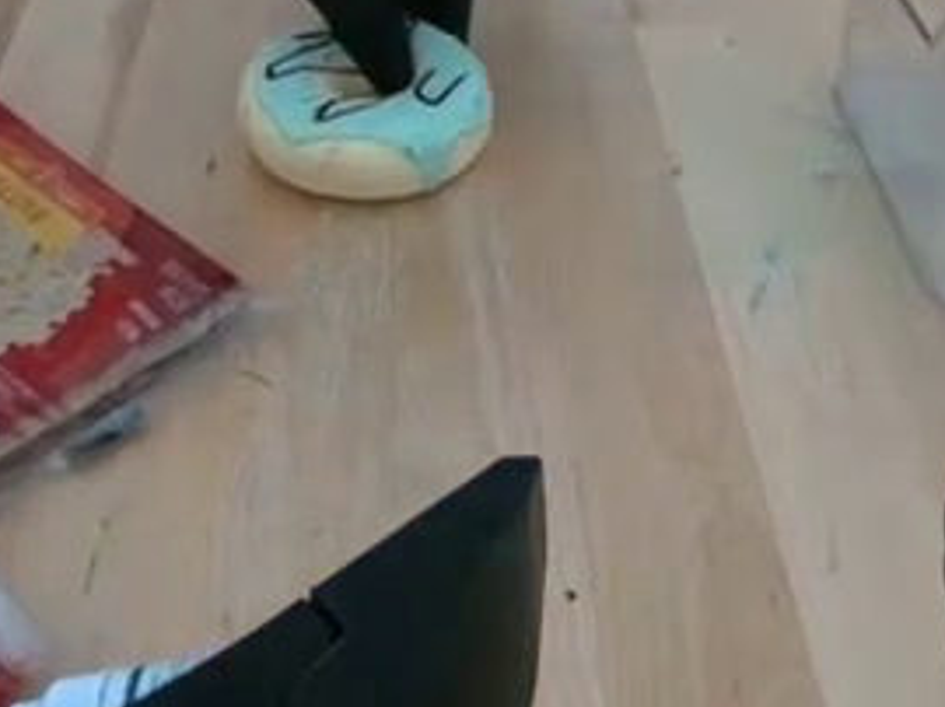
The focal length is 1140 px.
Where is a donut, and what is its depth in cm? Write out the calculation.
Location: (372, 106)
Endpoints: (244, 123), (491, 103)
Size in the image = √((491 - 244)² + (123 - 103)²) = 248 px
Real size ≈ 7.8 cm
Depth = focal length × real size / size in the image = 1140 × 7.8 / 248 = 35.9 cm
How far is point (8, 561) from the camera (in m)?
0.265
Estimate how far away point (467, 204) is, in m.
0.366
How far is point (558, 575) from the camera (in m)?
0.271
